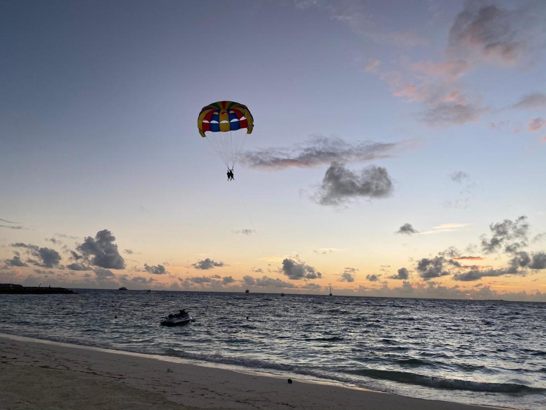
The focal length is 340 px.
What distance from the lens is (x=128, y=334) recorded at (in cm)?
3059

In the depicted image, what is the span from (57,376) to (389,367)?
53.9 ft

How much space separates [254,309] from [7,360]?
67.4m

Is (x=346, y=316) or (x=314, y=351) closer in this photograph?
(x=314, y=351)

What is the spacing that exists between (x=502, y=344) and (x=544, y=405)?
21008mm

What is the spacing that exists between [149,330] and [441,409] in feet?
97.1

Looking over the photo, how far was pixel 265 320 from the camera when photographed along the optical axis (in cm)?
5012

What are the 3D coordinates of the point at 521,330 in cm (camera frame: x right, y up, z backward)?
(3306, -1670, -4569)

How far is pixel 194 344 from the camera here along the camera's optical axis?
26.3 m

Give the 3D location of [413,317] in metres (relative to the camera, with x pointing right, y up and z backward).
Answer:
(26.55, -21.30, -64.88)

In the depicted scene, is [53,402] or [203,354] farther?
[203,354]

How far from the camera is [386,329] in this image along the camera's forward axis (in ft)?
135

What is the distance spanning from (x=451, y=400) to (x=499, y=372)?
27.5ft

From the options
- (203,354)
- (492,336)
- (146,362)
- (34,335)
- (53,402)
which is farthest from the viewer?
(492,336)

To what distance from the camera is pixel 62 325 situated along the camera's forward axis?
35406 mm

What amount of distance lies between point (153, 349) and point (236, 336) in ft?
29.4

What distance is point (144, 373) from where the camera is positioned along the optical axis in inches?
565

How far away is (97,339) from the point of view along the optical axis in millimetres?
27156

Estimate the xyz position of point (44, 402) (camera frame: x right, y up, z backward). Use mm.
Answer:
(-6013, -5186, -9039)

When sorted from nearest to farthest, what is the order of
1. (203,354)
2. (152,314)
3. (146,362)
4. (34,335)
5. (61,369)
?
(61,369) < (146,362) < (203,354) < (34,335) < (152,314)

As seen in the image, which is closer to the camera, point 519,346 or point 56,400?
point 56,400

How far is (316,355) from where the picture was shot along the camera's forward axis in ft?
74.0

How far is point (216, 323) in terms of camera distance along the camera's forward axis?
140 feet
